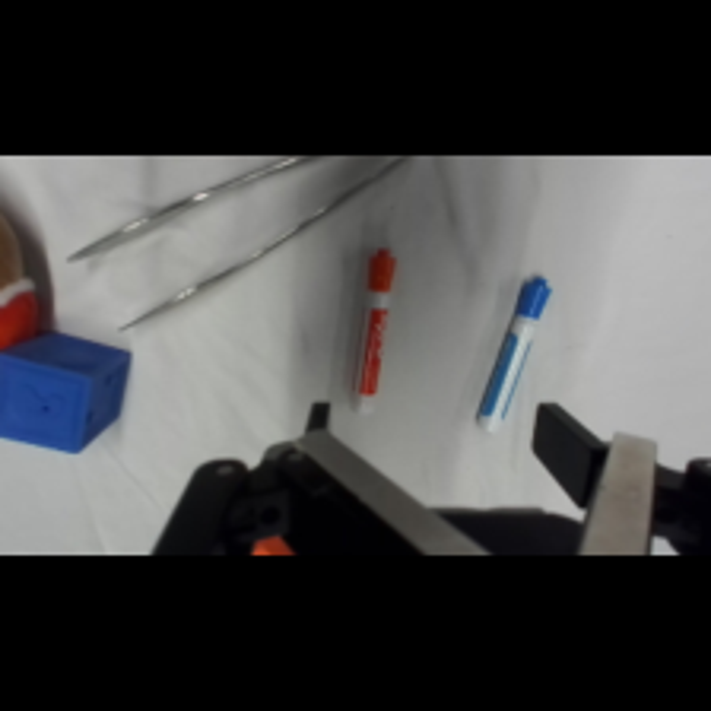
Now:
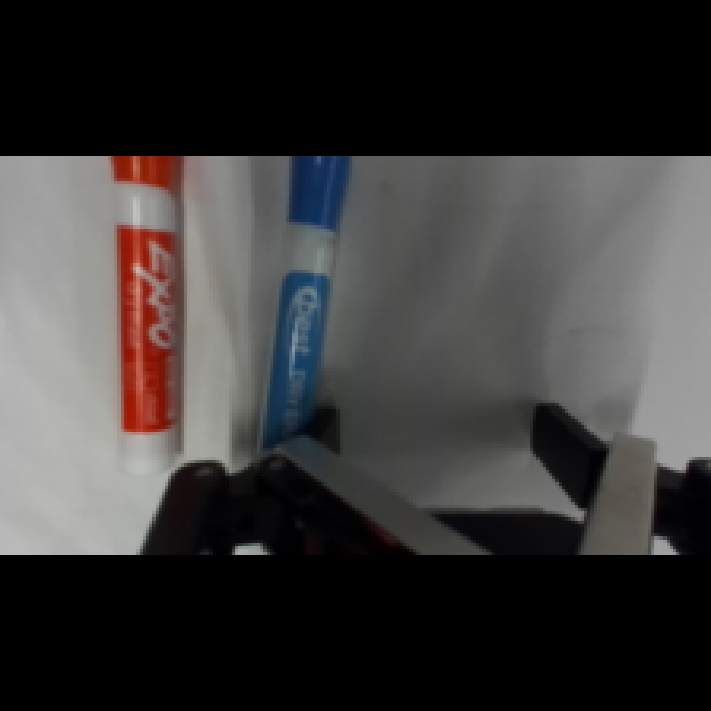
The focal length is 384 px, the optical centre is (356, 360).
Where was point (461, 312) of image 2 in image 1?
[502, 340]
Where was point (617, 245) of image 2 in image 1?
[574, 310]
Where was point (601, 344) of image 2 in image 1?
[566, 354]
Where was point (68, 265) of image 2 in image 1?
[334, 323]
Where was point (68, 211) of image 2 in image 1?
[338, 300]
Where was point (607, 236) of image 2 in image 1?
[569, 306]
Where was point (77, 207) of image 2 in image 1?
[342, 299]
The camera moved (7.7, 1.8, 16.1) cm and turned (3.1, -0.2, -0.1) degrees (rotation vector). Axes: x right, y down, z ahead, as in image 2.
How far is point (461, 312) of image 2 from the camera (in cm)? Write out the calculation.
Match in image 1: (502, 340)
Lens distortion: small
With the camera's turn undone = (502, 340) rotated by (-3.1, 0.2, 0.1) degrees = (503, 361)
Parallax in y = 361 - 312 = 49 px
Pixels from centre = 361 - 360 = 1 px
Depth = (focal length * move down - pixels from centre * move ahead) / parallax = (384 * 1.8 - 1 * 16.1) / 49 = (691.2 - 16.1) / 49 = 675.1 / 49 = 13.8 cm
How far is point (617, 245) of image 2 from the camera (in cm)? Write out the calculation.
Match in image 1: (574, 310)
Lens distortion: small
With the camera's turn undone = (574, 310) rotated by (-3.1, 0.2, 0.1) degrees = (575, 331)
Parallax in y = 331 - 245 = 86 px
Pixels from centre = 331 - 360 = -29 px
Depth = (focal length * move down - pixels from centre * move ahead) / parallax = (384 * 1.8 - (-29) * 16.1) / 86 = (691.2 - (-466.9)) / 86 = 1158.1 / 86 = 13.5 cm
